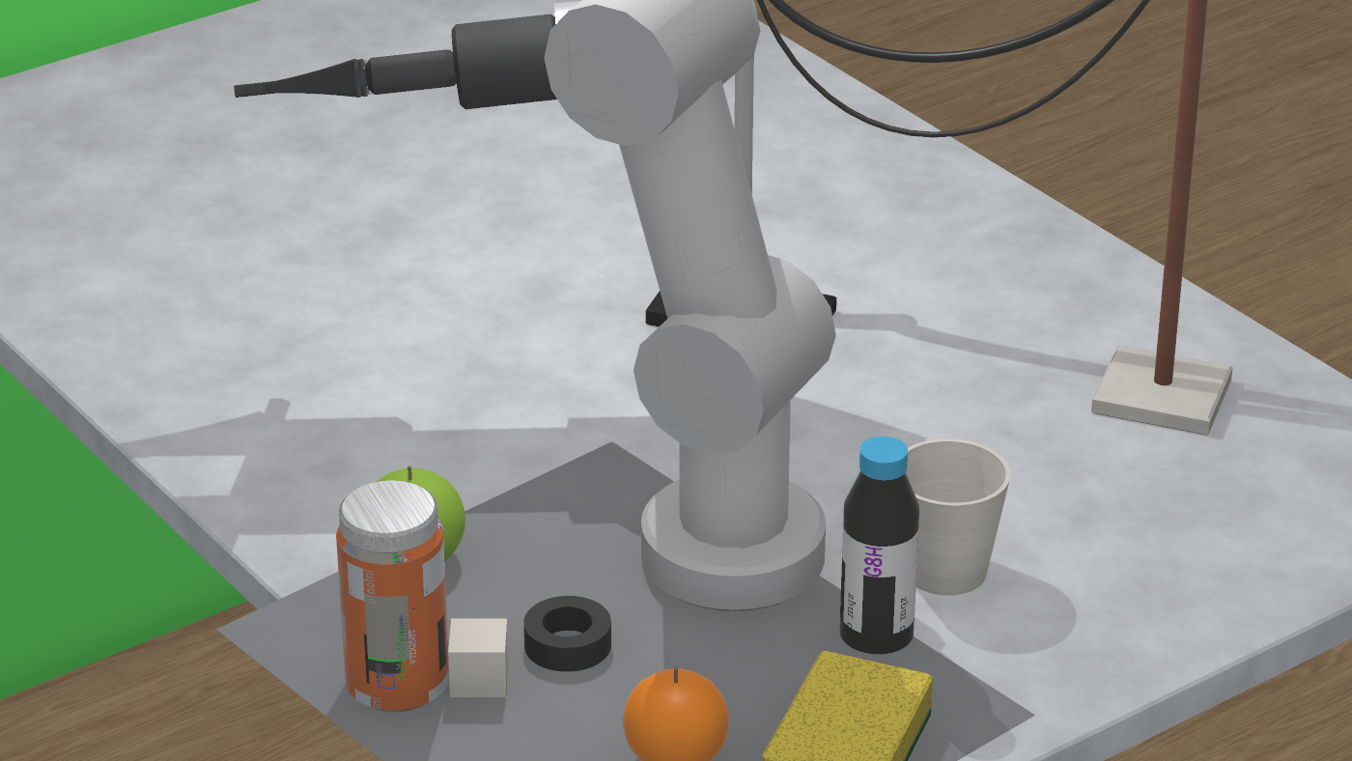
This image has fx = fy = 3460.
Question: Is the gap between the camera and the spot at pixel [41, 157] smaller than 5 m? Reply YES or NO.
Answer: YES

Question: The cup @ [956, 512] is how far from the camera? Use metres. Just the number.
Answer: 2.22

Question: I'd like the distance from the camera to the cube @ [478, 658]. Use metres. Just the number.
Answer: 2.16

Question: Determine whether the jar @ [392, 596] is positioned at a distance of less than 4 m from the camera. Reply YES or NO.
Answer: YES

